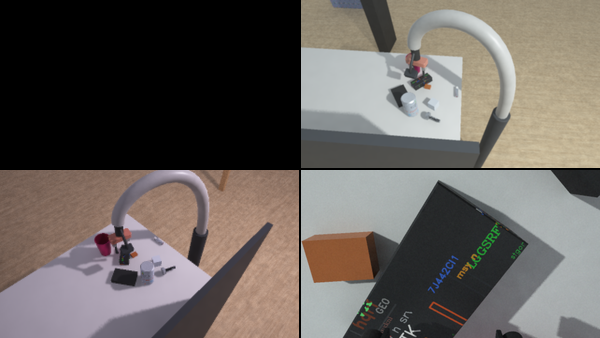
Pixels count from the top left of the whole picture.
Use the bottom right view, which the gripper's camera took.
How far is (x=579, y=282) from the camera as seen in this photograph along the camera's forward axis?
14.9 cm

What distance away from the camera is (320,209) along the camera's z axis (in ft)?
0.414

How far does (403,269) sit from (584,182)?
0.094m

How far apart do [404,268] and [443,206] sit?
0.112ft

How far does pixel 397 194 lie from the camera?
0.125m

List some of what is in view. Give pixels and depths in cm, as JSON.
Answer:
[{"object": "box", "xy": [436, 275], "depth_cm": 10.5}, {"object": "block", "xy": [342, 256], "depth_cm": 12.2}]

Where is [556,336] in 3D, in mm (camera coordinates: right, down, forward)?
(78, 61, 163)

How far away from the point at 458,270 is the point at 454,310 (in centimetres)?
2.2

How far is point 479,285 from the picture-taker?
10.8 cm

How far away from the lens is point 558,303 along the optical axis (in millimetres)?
154

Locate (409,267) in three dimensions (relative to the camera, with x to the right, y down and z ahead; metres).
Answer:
(-0.019, 0.006, 0.104)

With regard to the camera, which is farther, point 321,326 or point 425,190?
point 321,326

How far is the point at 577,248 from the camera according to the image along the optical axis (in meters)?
0.141

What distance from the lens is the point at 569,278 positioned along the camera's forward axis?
0.484ft

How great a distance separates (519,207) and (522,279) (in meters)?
0.048

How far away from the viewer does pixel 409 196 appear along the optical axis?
4.96 inches
